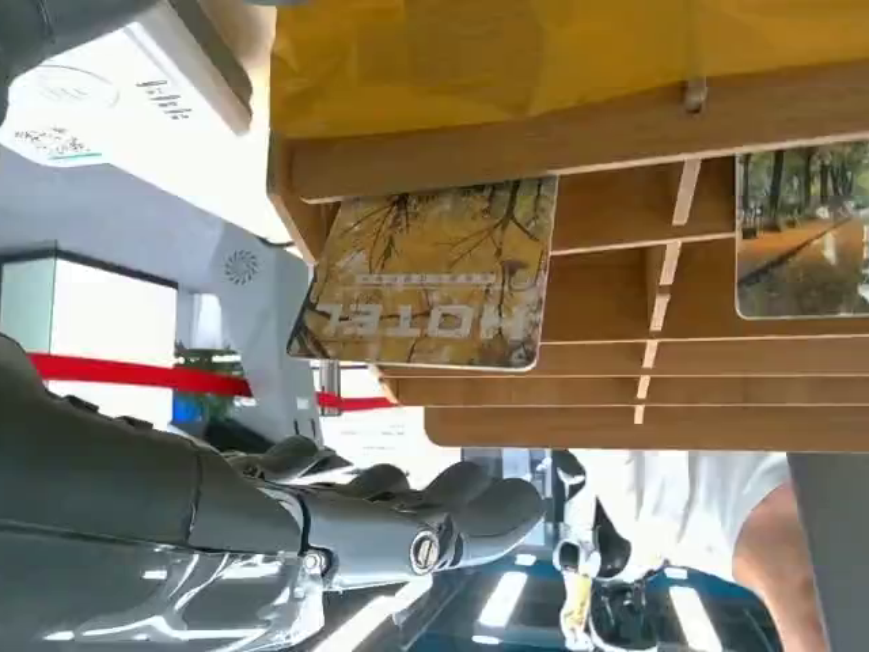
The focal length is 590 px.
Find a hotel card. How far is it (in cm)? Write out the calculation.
Pixel: (428, 270)
Edges: (315, 268), (545, 273)
Apparent span = √((545 - 315)² + (273 - 268)²) = 230 px
True span ≈ 5.5 cm
Distance = focal length × true span / apparent span = 590 × 5.5 / 230 = 14.1 cm
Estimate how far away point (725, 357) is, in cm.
20.5
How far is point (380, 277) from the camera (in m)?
0.137
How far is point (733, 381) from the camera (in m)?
0.225
